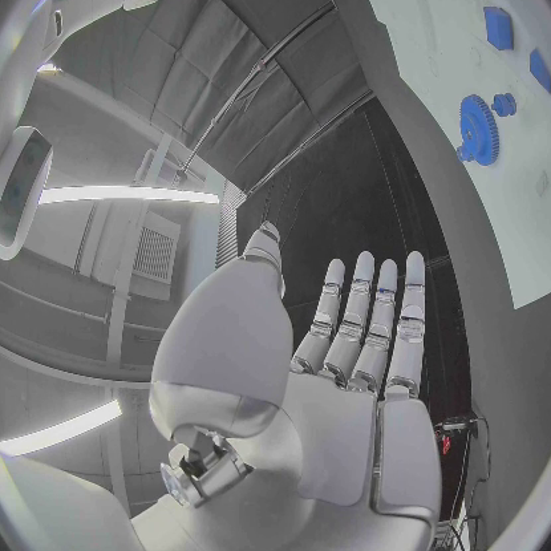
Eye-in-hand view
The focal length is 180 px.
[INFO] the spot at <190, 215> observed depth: 207.8 cm
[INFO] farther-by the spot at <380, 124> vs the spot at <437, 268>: 15.7 cm
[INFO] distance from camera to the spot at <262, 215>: 111.3 cm
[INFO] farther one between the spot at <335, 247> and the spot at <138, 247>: the spot at <138, 247>
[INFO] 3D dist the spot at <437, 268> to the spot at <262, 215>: 95.0 cm
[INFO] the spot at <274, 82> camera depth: 81.8 cm
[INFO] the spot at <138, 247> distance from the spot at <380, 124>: 212.9 cm
